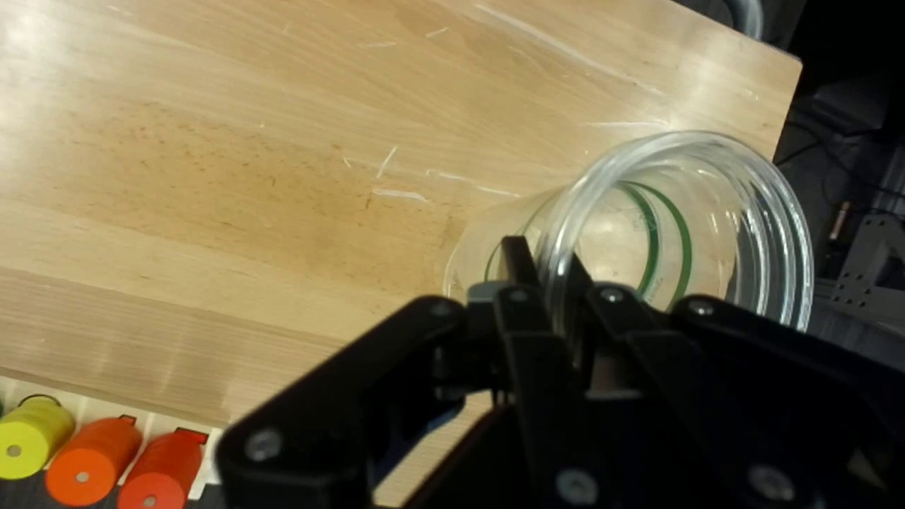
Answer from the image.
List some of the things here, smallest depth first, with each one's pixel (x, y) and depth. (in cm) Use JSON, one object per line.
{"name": "orange cylinder", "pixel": [87, 469], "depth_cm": 29.7}
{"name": "orange cylinder", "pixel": [163, 476], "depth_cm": 29.9}
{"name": "yellow cylinder", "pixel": [34, 431], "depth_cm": 30.6}
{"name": "gray metal bracket", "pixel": [855, 293], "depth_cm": 155.4}

